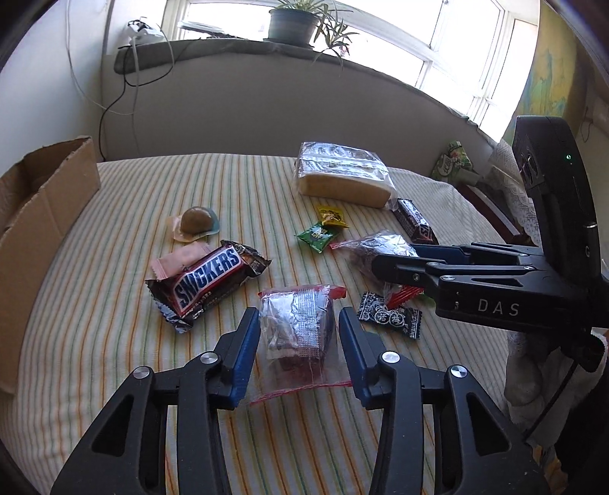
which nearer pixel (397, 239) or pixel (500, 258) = Pixel (500, 258).
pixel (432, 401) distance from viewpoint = 2.4 inches.
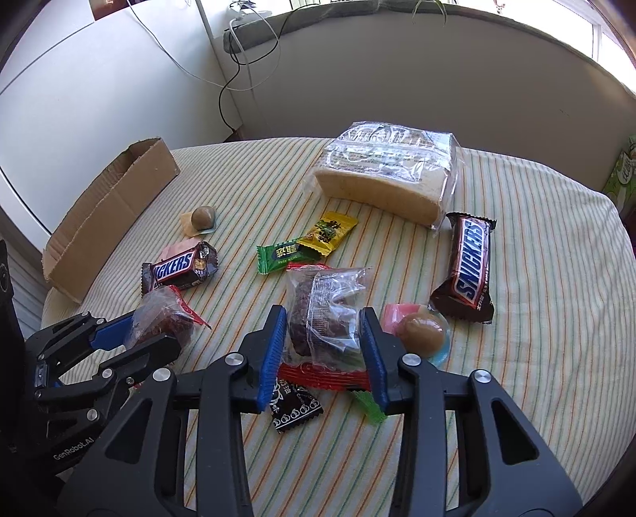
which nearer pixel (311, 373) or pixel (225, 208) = Pixel (311, 373).
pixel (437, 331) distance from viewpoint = 4.4 inches.
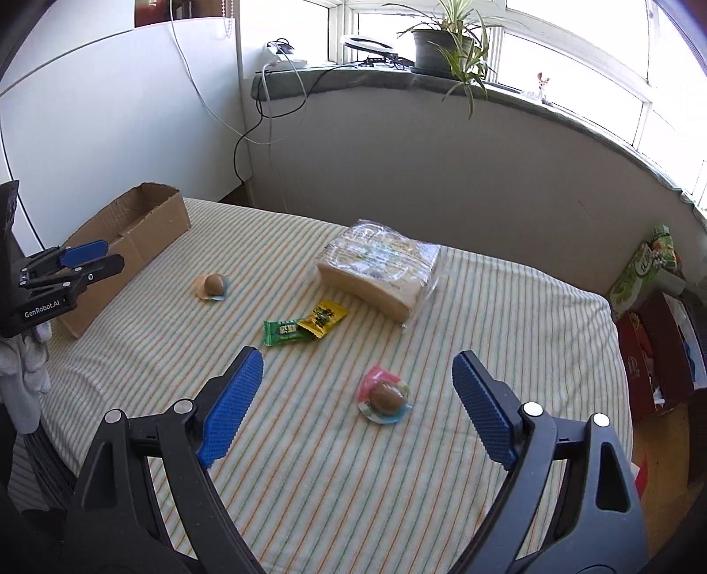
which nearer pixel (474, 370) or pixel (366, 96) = Pixel (474, 370).
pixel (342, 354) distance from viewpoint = 8.8 inches.
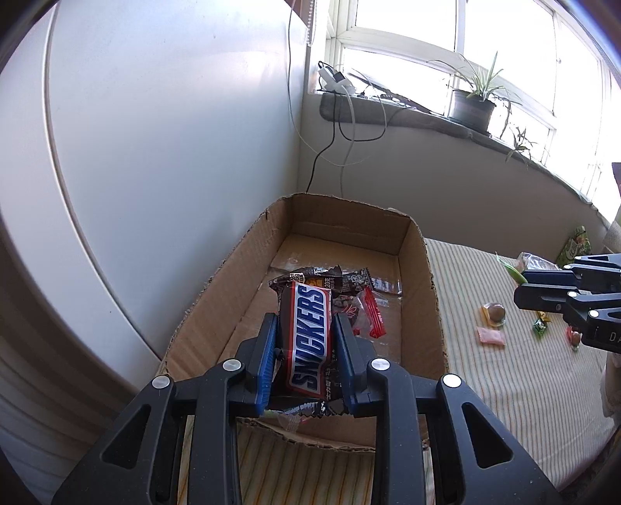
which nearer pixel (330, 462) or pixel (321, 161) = Pixel (330, 462).
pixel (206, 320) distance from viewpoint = 6.3 inches.
